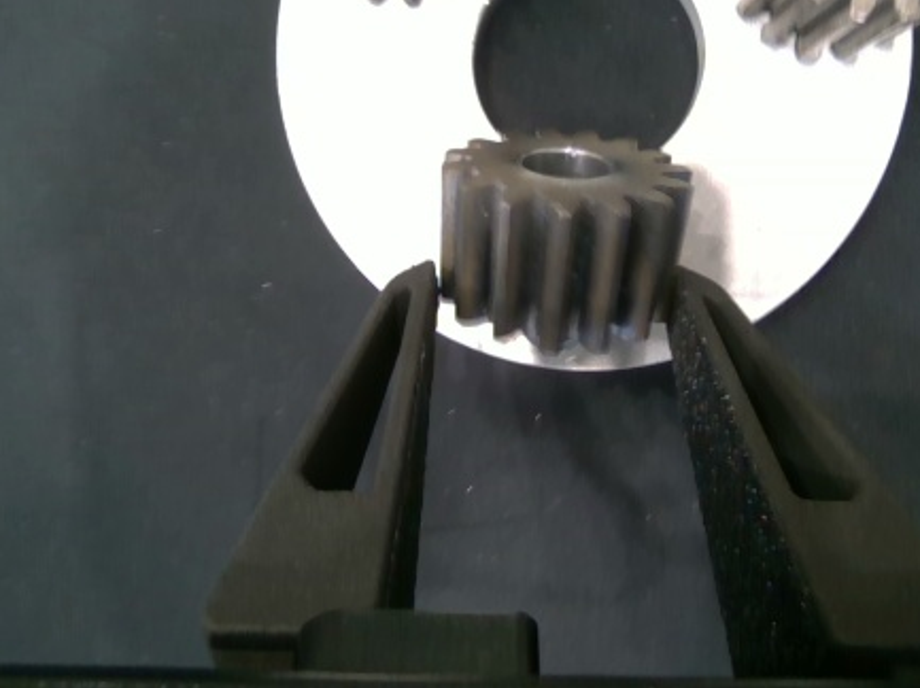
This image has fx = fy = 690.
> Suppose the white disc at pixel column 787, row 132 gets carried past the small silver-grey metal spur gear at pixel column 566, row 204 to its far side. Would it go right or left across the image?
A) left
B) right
A)
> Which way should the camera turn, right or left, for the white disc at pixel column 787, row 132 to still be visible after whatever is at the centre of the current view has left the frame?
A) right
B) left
A)
